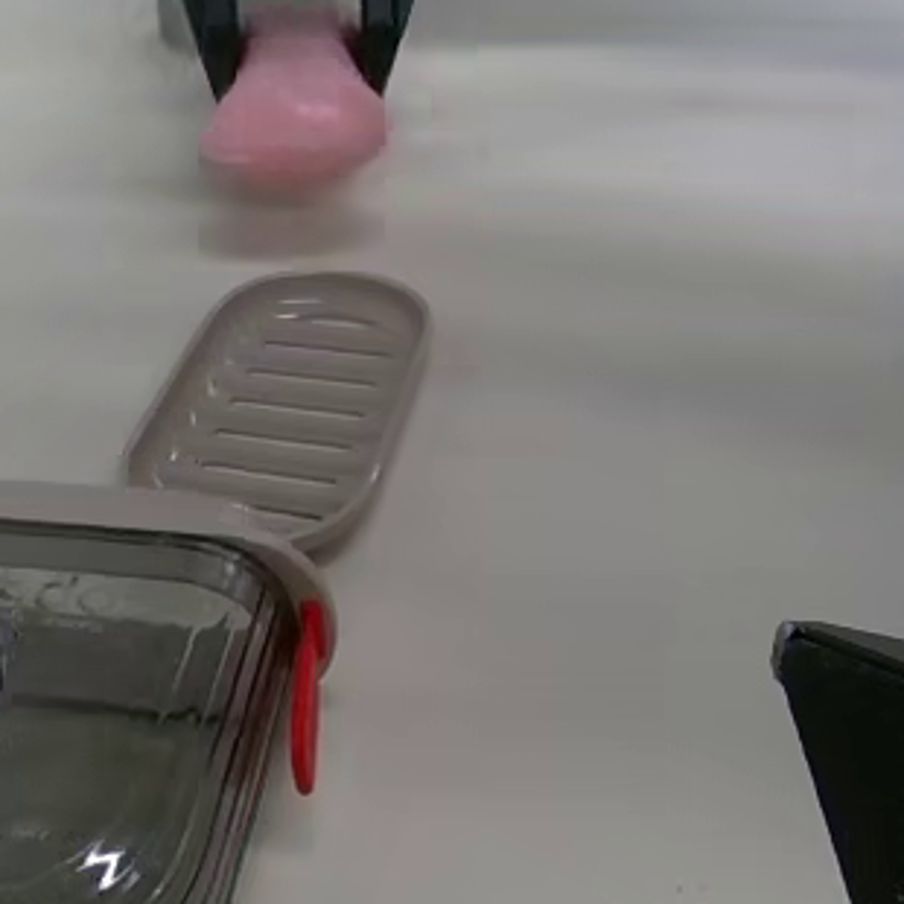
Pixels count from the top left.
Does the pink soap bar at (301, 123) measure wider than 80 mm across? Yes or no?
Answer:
no
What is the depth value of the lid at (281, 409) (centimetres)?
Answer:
27.9 cm
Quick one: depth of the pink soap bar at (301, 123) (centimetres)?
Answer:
31.5 cm
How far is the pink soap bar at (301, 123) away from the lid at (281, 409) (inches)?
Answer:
3.6 in
